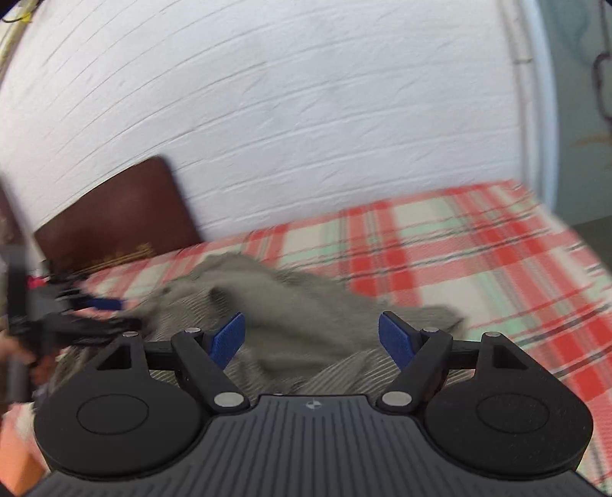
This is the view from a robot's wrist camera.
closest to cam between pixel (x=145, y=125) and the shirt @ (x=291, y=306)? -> The shirt @ (x=291, y=306).
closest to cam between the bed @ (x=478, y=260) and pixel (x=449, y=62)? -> The bed @ (x=478, y=260).
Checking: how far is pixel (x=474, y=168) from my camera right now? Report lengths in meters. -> 0.513 meters.
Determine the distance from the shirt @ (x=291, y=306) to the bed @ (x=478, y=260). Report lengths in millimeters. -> 231 millimeters.
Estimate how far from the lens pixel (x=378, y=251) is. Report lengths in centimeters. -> 39.1 centimeters.
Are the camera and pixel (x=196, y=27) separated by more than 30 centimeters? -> Yes.
